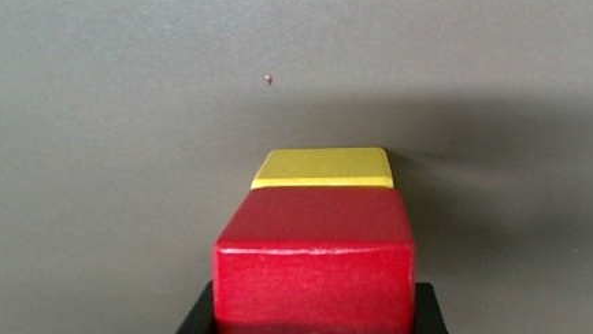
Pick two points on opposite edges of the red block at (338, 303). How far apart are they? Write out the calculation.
Physical span ~ 5.1 cm
Edge pixels: (215, 303), (412, 303)
Span in the image = 412 - 215 = 197 px
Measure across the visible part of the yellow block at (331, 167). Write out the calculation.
Physical span ~ 4.9 cm
Edge pixels: (260, 168), (389, 167)
Span in the image = sqrt((389 - 260)**2 + (168 - 167)**2) = 129 px
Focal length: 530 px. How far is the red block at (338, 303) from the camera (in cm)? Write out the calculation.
Distance from the camera = focal length * physical span / span in the image = 530 * 5.1 / 197 = 13.7 cm
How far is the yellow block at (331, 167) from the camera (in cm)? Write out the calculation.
Distance from the camera = focal length * physical span / span in the image = 530 * 4.9 / 129 = 20.1 cm
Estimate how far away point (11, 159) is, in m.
0.229
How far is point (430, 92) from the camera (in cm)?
22.6
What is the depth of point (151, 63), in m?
0.223
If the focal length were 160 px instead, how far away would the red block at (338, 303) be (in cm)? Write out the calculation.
Distance from the camera = focal length * physical span / span in the image = 160 * 5.1 / 197 = 4.1 cm
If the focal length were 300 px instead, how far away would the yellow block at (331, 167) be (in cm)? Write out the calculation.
Distance from the camera = focal length * physical span / span in the image = 300 * 4.9 / 129 = 11.4 cm
